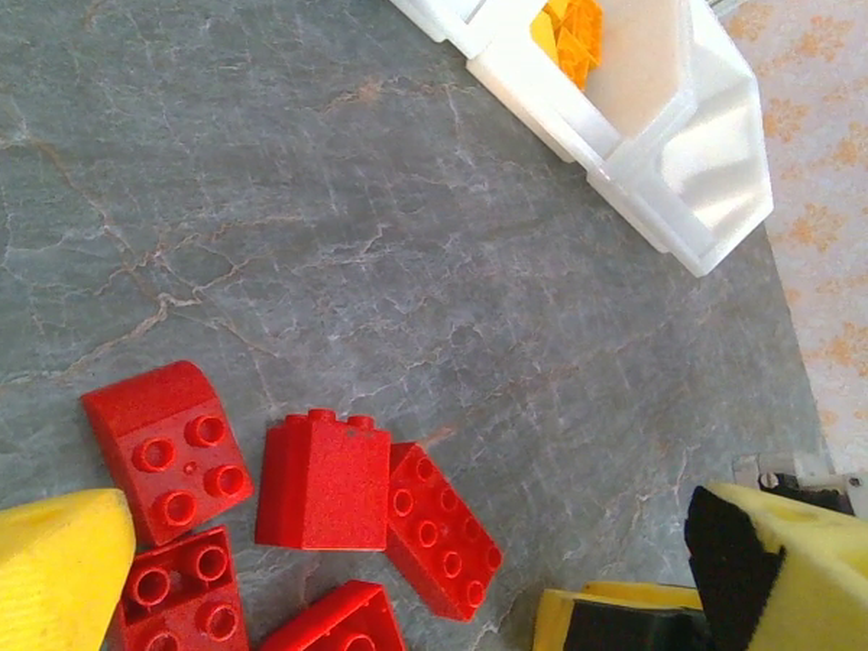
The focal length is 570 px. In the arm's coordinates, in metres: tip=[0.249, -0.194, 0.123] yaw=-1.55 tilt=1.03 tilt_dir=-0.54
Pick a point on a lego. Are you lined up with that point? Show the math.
Lego: pixel (168, 447)
Spot straight below the gripper: (196, 518)
Error right in the picture ≈ -0.011 m
Error up in the picture ≈ 0.018 m
Picture right, in the arm's axes = (cos(yaw), sin(yaw)) = (cos(-1.55), sin(-1.55)) = (0.021, -1.000)
Picture up, in the arm's axes = (-sin(yaw), cos(yaw)) = (1.000, 0.021)
Move = error right * picture right + error up * picture up = -0.011 * (0.021, -1.000) + 0.018 * (1.000, 0.021) = (0.018, 0.011) m
New position = tip + move = (0.249, -0.194) + (0.018, 0.011) = (0.267, -0.183) m
Length of the move = sqrt(0.018^2 + 0.011^2) = 0.021 m
Lined up (within 0.02 m)? 0.021 >= 0.02, so no
